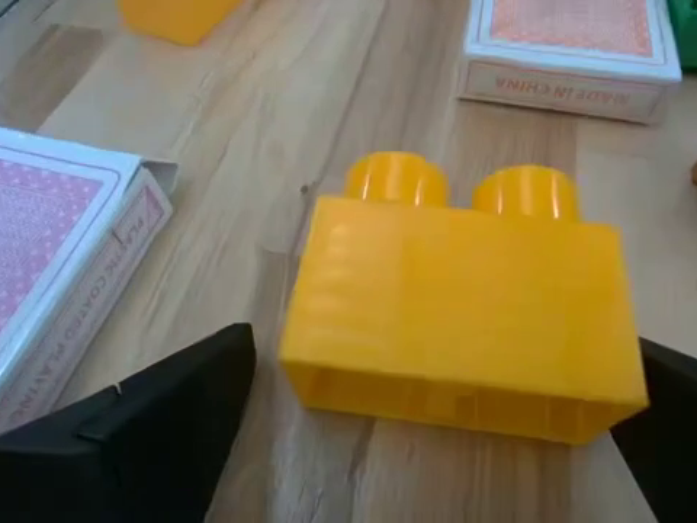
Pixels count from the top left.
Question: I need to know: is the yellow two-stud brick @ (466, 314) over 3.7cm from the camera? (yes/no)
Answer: yes

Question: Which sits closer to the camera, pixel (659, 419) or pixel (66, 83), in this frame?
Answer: pixel (659, 419)

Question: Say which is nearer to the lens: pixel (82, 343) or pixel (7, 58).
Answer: pixel (82, 343)

